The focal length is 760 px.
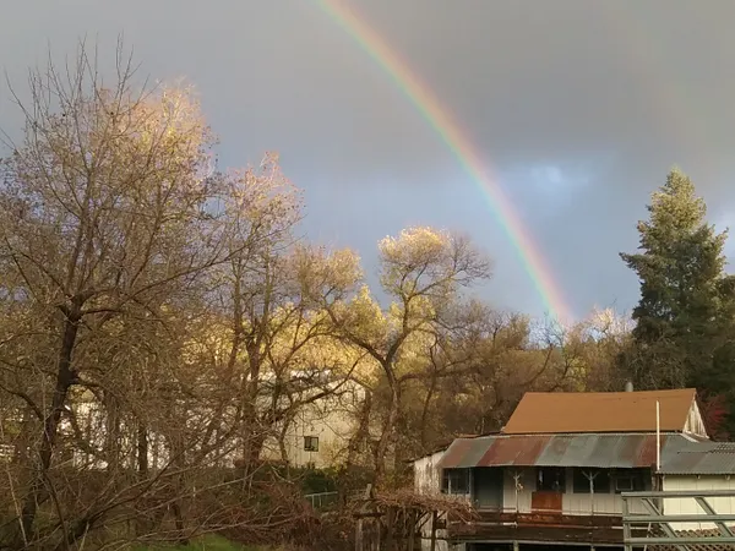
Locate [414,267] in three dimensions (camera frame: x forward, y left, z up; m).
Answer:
(39.22, -2.43, 0.41)

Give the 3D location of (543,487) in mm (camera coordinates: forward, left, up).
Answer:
(30344, -7000, -8463)

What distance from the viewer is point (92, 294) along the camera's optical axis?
7.55 metres

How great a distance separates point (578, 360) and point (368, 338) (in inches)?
733

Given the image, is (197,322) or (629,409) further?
(629,409)

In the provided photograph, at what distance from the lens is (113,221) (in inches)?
316

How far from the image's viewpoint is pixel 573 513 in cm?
2884

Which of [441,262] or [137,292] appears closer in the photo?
[137,292]

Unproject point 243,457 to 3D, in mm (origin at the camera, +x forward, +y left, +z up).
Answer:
(9031, 1474, -2156)

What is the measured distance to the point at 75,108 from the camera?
326 inches

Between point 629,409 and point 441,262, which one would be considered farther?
point 441,262

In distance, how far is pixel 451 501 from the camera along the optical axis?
1002 inches

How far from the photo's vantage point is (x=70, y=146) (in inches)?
320

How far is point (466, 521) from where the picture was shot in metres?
27.1

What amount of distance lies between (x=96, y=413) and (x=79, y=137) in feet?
9.57

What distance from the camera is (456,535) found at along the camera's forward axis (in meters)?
28.2

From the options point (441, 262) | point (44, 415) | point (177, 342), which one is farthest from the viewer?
point (441, 262)

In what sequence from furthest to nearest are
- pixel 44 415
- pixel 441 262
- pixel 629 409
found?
pixel 441 262
pixel 629 409
pixel 44 415

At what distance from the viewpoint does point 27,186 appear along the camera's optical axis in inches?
341

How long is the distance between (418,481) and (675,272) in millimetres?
20388

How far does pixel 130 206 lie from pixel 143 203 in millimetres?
140

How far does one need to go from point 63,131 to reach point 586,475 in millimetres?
24404

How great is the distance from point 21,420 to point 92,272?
5.26 feet
